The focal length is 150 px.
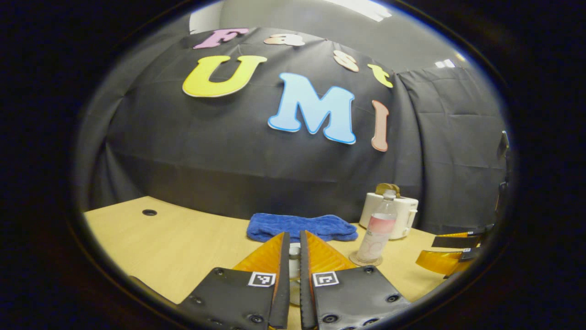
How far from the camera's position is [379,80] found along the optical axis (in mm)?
699

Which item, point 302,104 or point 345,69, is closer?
point 302,104

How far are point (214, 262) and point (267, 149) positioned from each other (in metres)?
0.43

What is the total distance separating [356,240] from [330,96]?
682 mm

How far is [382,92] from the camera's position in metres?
0.69

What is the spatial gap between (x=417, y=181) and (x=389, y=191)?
624 mm

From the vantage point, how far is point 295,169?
1.774 feet

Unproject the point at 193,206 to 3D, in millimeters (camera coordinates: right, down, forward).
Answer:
(-380, 161, 452)

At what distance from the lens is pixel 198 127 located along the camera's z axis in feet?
1.46

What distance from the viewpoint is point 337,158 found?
0.58 meters

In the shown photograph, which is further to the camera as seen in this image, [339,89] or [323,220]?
[339,89]

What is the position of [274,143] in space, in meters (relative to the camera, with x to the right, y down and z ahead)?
(-0.067, -0.104, 0.523)

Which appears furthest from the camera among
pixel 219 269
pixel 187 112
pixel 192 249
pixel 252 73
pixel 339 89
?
pixel 339 89

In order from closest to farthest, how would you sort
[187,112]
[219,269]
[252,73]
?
1. [219,269]
2. [187,112]
3. [252,73]

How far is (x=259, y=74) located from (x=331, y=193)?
0.68 meters

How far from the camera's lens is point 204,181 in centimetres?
45.9

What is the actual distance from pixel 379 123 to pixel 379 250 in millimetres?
694

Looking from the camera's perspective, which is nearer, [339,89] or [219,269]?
[219,269]

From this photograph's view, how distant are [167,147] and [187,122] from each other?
0.14 metres

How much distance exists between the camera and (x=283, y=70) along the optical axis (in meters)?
0.55

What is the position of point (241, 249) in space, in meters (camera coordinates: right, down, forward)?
(-0.123, 0.218, 0.284)

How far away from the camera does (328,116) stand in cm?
58.0

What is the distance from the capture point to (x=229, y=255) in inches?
9.65
